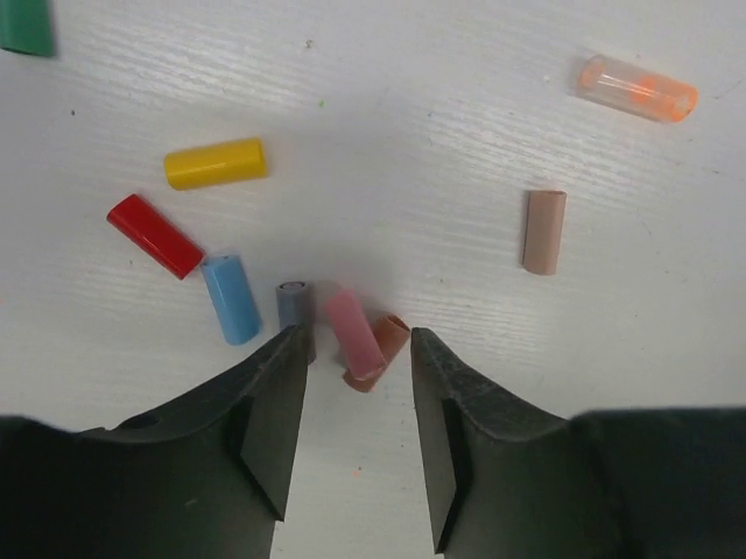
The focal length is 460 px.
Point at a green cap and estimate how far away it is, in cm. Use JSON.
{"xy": [35, 34], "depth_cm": 13.1}
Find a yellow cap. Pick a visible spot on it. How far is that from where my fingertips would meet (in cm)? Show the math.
Where the fingertips would meet: at (358, 335), depth ≈ 14.9 cm
Yellow cap: at (231, 162), depth ≈ 14.5 cm
Ahead = object depth − fingertip depth = 14.5 − 14.9 = -0.4 cm
Right of the fingertips ≈ -4.0 cm
Down from the fingertips ≈ -5.6 cm
Total distance = √(ahead² + right² + down²) = √((-0.4)² + (-4.0)² + (-5.6)²) = 6.9 cm
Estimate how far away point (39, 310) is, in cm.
16.0
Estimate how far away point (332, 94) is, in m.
0.150
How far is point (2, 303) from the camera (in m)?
0.158
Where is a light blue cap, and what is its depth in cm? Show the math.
Pixel: (224, 273)
Edges: (218, 257), (247, 341)
Apparent size = √((247 − 218)² + (341 − 257)²) = 89 px
Physical size ≈ 3.2 cm
Depth = focal length × physical size / apparent size = 460 × 3.2 / 89 = 16.5 cm
